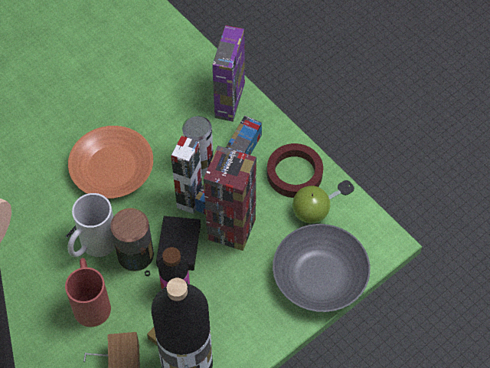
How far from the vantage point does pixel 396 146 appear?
3162 mm

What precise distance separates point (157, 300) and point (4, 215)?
461 millimetres

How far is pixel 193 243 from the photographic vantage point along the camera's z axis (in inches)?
76.88

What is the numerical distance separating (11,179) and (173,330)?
1.902 ft

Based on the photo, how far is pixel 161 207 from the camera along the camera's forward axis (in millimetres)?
2019

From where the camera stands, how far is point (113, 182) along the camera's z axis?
2.042 metres

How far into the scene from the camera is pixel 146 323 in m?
1.902

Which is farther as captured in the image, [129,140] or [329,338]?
[329,338]

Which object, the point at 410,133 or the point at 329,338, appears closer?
the point at 329,338

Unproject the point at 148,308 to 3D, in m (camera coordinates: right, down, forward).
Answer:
(-0.171, 0.220, 1.916)

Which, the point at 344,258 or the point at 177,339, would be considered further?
the point at 344,258

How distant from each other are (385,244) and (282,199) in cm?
20.8

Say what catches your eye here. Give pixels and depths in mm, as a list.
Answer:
- box (180, 238): 1958 mm

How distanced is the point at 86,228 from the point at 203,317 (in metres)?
0.335

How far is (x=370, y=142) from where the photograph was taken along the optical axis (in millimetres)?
3171

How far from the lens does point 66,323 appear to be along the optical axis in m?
1.902

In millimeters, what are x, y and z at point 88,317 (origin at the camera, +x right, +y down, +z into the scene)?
(-269, 229, 1863)

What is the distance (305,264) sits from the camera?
1.955 metres
